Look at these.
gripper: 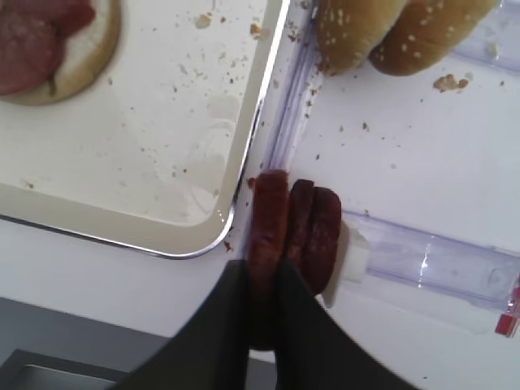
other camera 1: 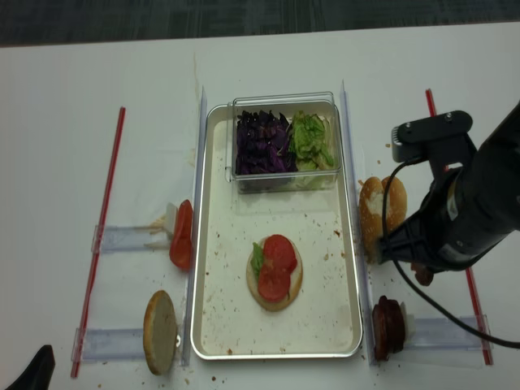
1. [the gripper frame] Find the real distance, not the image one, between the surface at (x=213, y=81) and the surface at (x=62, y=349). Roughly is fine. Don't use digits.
thirty-four centimetres
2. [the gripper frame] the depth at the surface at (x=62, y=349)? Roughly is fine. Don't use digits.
forty centimetres
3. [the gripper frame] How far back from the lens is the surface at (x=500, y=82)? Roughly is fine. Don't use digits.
twenty-two centimetres
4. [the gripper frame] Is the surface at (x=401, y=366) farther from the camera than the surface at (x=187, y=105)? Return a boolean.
true
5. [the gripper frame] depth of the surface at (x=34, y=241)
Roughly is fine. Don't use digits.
twenty-three centimetres
